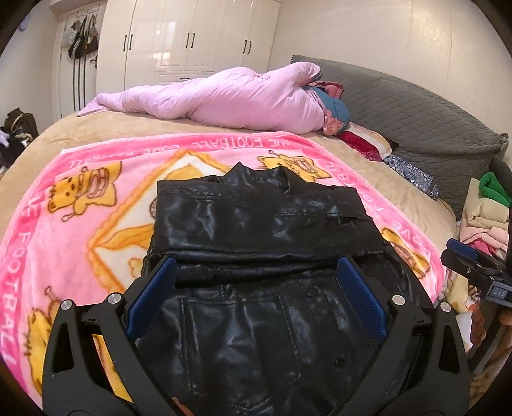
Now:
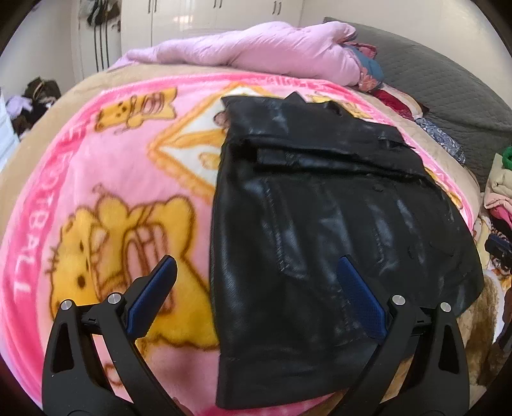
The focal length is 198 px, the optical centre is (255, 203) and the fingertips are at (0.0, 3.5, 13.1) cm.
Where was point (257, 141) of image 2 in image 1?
[175, 256]
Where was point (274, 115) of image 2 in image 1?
[200, 214]
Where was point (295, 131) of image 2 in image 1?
[220, 235]
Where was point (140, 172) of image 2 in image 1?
[80, 277]
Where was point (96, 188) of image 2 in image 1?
[47, 289]
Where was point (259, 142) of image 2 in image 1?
[177, 257]
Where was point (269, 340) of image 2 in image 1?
out of view
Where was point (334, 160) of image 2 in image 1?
[263, 266]
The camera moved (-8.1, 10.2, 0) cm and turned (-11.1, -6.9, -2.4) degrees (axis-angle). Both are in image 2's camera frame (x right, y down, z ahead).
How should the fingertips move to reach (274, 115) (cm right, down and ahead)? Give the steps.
Same point in image 1: (200, 214)
Lens distortion: too large to triangulate
Estimated depth ≈ 31.5 cm
Right of the camera ≈ 3.2 cm
Down from the camera ≈ -15.2 cm
From the fingertips = (right, down, depth) - fingertips = (3.2, -15.2, 31.5) - (0.0, 3.5, 13.1) = (3.2, -18.7, 18.4) cm
Between the fingers? no
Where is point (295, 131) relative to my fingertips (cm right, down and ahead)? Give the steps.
Same point in image 1: (220, 235)
Lens distortion: too large to triangulate
Estimated depth ≈ 29.6 cm
Right of the camera ≈ 6.3 cm
Down from the camera ≈ -11.6 cm
From the fingertips = (right, down, depth) - fingertips = (6.3, -11.6, 29.6) - (0.0, 3.5, 13.1) = (6.3, -15.1, 16.5) cm
Between the fingers? no
